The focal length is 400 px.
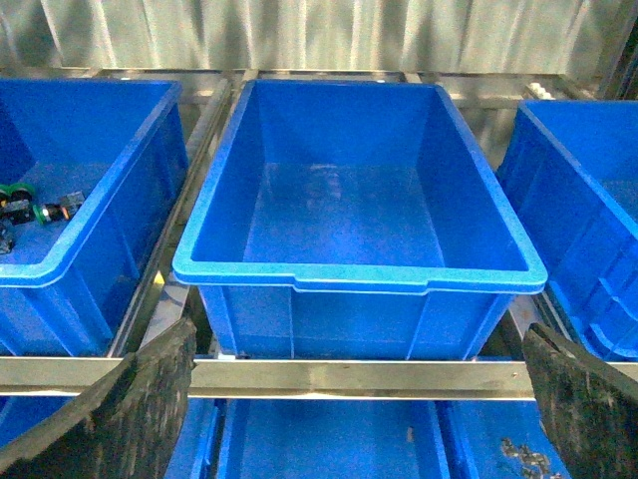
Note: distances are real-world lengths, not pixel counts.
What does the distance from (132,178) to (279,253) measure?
0.240m

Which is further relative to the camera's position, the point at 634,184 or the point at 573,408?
the point at 634,184

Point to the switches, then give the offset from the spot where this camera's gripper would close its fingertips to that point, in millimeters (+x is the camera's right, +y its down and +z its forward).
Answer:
[25, 209], offset (-500, -82, 557)

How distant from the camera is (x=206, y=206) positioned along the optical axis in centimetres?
44.8

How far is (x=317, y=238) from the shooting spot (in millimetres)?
666

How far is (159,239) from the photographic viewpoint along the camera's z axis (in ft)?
1.972

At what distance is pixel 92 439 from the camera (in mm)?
67

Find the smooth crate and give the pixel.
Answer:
(359, 310)

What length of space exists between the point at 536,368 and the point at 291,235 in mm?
586

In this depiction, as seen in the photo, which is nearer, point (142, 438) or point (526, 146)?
point (142, 438)

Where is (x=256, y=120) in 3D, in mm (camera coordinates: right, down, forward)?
(-116, -234, 745)

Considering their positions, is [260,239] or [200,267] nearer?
[200,267]

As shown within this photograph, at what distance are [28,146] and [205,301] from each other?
647 millimetres

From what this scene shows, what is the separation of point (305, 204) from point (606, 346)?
495 millimetres

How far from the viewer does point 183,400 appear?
81 millimetres

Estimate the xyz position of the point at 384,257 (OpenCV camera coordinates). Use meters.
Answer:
(0.104, 0.020, 0.630)

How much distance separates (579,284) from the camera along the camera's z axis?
0.516 m

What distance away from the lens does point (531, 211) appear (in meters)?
0.637

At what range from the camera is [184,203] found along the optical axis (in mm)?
664
